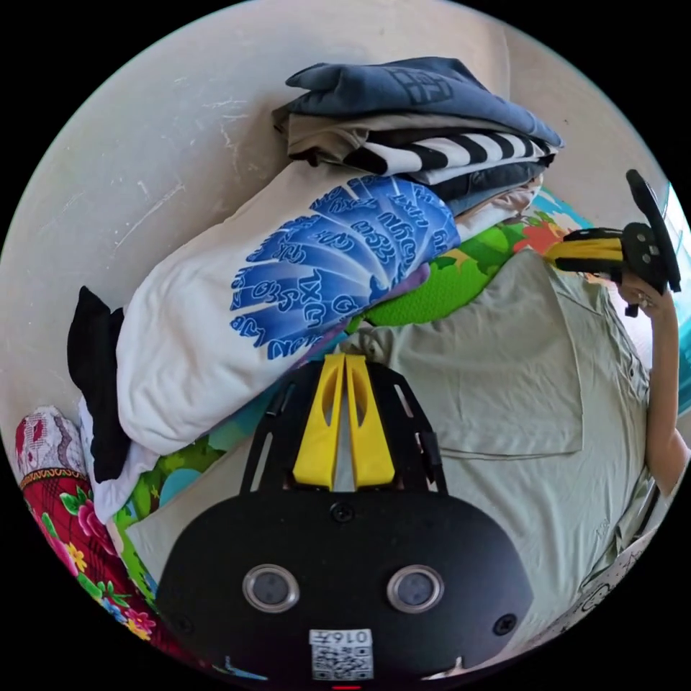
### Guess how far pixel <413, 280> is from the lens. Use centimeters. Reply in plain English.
I'd say 23.0 cm.

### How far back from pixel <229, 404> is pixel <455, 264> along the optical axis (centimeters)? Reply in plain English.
Pixel <455, 264> is farther by 11.1 cm.

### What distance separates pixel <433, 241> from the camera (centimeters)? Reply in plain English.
The camera is 16.5 cm from pixel <433, 241>.

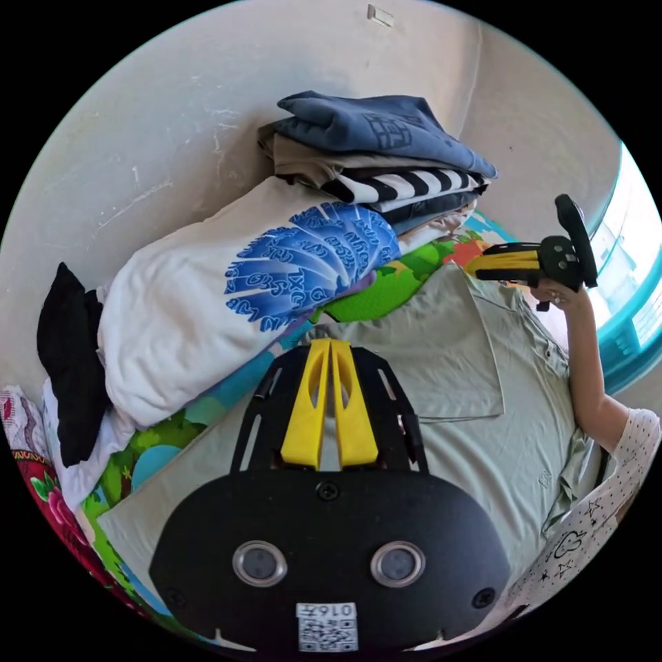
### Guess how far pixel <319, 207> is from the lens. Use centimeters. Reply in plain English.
I'd say 24.4 cm.

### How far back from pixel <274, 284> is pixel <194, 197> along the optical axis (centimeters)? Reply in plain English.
Pixel <194, 197> is farther by 13.6 cm.

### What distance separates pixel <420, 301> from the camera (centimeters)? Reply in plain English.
The camera is 31.1 cm from pixel <420, 301>.

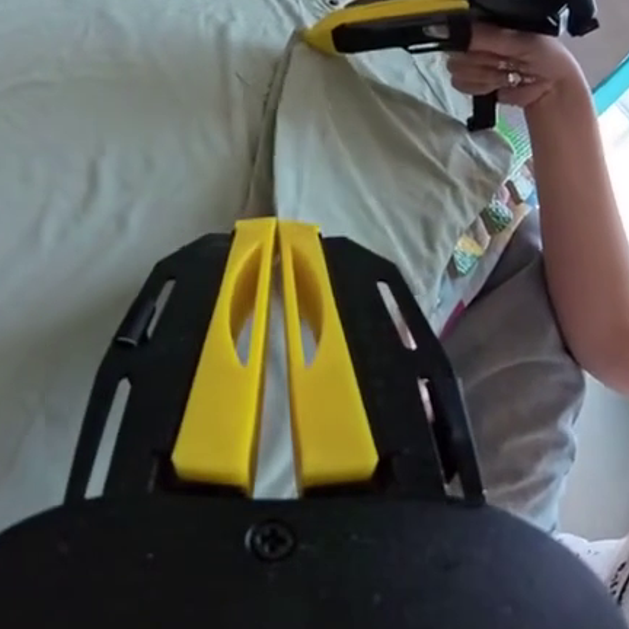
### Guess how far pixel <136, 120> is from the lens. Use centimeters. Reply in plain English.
I'd say 25.6 cm.

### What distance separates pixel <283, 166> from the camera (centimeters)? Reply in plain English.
The camera is 29.0 cm from pixel <283, 166>.

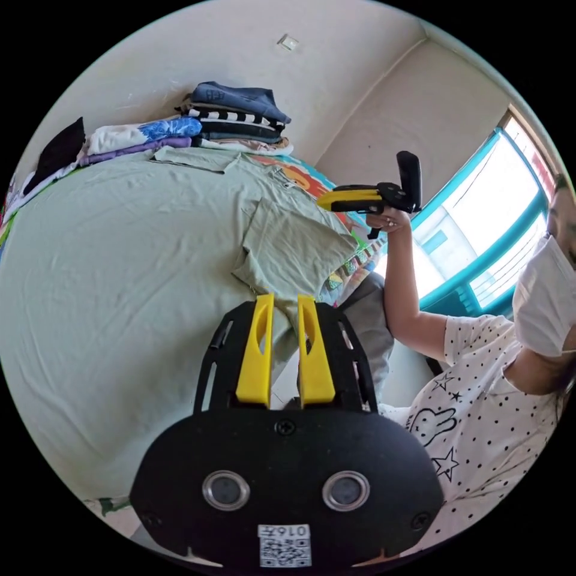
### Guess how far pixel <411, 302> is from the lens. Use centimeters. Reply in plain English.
I'd say 40.3 cm.

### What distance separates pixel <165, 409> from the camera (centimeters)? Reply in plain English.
The camera is 13.4 cm from pixel <165, 409>.

